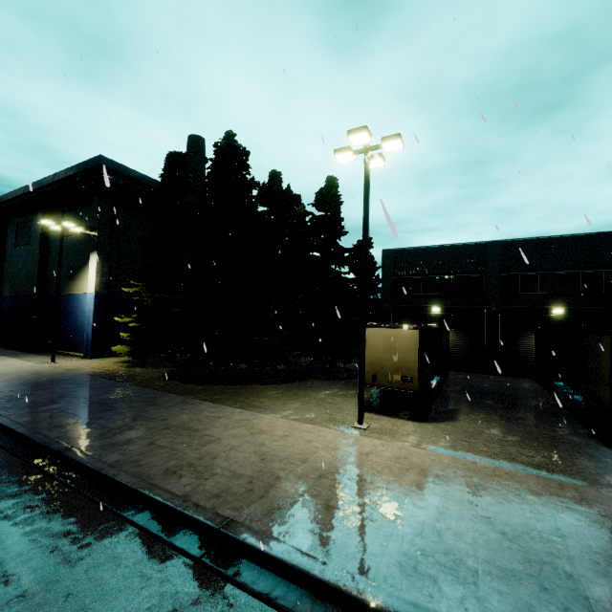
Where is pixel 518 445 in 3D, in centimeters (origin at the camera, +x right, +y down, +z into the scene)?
(661, 432, 951)

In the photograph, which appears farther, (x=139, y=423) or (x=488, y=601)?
(x=139, y=423)

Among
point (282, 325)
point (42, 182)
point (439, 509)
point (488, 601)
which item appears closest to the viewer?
point (488, 601)

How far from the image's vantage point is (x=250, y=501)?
583 centimetres

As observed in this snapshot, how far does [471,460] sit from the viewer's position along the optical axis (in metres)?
8.31

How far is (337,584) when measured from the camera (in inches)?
159

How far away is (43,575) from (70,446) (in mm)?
4275

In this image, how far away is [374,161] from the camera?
11.7 m

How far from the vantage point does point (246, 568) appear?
4512 millimetres

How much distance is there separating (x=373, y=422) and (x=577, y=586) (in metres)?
7.16

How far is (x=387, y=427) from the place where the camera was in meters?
10.6

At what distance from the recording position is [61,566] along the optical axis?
4.52m

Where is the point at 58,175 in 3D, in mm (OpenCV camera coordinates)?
(-21760, -11491, 26938)

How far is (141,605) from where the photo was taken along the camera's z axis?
3.95 m

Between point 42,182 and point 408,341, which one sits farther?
point 42,182

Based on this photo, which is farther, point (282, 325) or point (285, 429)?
point (282, 325)

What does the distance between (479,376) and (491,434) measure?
13414 millimetres

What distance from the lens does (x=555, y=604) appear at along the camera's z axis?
3873 millimetres

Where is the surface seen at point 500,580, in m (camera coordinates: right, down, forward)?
(2.68, 3.78, 4.21)

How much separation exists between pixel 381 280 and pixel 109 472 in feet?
88.2

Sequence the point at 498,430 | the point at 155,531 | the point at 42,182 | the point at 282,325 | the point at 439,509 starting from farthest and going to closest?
the point at 42,182, the point at 282,325, the point at 498,430, the point at 439,509, the point at 155,531

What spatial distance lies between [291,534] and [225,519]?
1174 millimetres

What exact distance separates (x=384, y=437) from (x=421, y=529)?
15.1 feet
